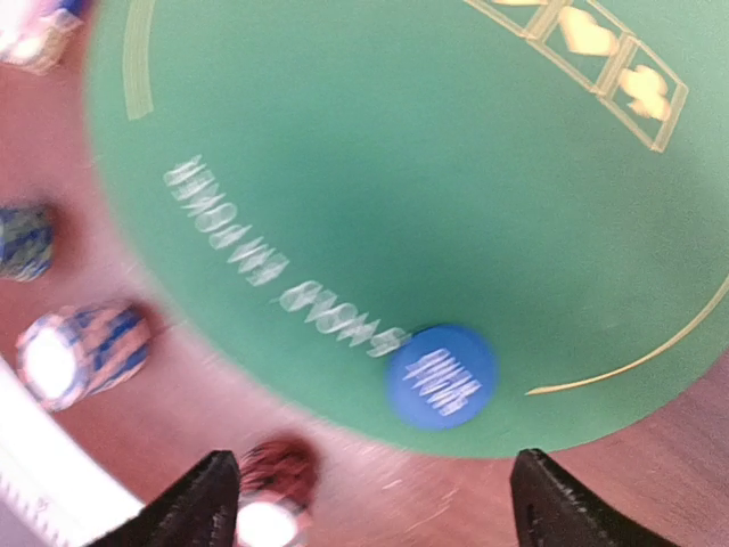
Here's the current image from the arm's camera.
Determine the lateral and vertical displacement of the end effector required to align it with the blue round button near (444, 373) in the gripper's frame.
right: 3.1cm; down: 2.0cm
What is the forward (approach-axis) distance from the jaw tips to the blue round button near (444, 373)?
7.0cm
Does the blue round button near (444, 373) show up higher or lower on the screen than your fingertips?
higher
